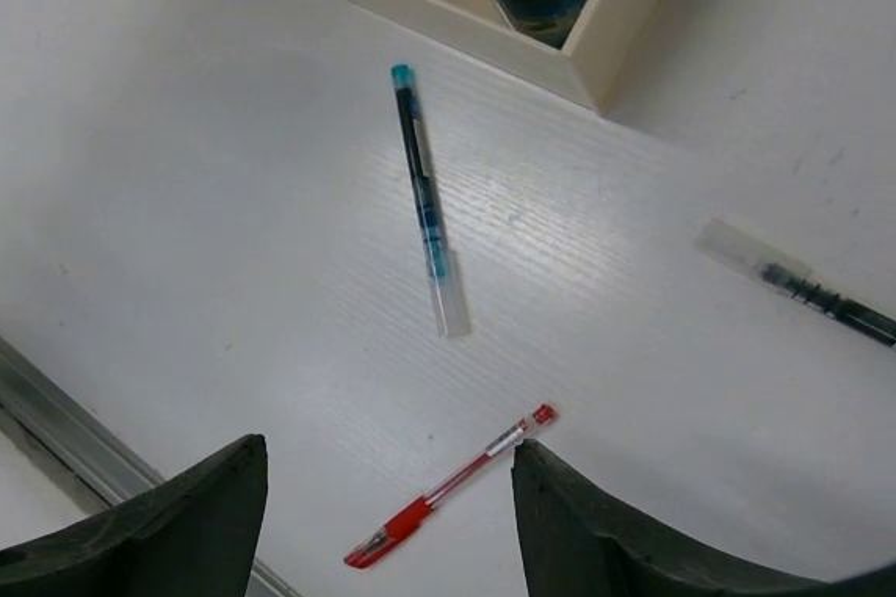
What's the horizontal offset of the black pen at pixel 813,295 from the tool tip in this view? Give it in inches. Answer: right 6.6
How far is the teal-and-black pen at pixel 423,188 laterally from where the fingertips are? Give it in inches. Answer: right 0.4
Along the gripper's pointing direction, would the teal-and-black pen at pixel 423,188 lie beyond a 4 in advance? True or false? Answer: True
what is distance of the black pen at pixel 813,295 to the camera
Give it in inches. Number only. Answer: 9.7
